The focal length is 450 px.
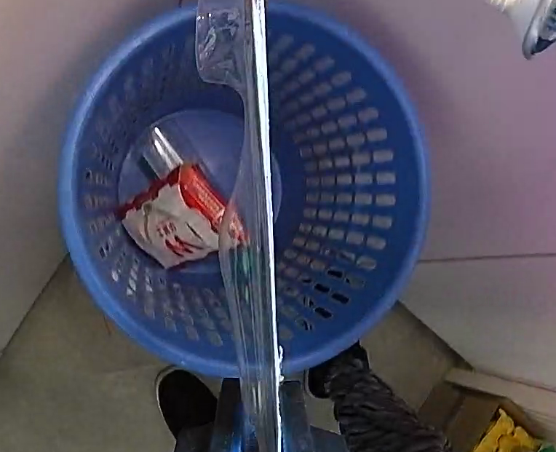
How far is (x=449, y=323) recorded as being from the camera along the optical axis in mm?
731

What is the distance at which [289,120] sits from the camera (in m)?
0.44

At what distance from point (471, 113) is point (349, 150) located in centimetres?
11.1

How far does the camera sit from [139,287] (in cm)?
33.2

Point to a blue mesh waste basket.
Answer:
(351, 170)

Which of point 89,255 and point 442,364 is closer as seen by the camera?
point 89,255

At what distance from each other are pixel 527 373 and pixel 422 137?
56.0 centimetres

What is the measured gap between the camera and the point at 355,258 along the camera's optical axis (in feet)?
1.20

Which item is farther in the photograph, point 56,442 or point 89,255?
point 56,442

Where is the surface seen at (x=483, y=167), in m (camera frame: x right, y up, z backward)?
(0.182, 0.056, -0.369)

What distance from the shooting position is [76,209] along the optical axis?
236mm

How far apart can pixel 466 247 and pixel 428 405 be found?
0.53 metres

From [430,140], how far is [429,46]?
107mm

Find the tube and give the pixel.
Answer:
(546,9)

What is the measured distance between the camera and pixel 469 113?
1.084ft

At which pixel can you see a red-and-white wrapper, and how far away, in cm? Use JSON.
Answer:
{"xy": [177, 221], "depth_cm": 41.6}

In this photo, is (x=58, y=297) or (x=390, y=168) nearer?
(x=390, y=168)

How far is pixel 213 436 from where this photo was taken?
0.09 meters

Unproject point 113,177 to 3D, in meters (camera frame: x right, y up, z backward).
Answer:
(-0.161, 0.050, -0.424)

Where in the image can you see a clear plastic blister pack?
[256, 185]

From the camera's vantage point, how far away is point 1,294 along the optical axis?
43.7 centimetres
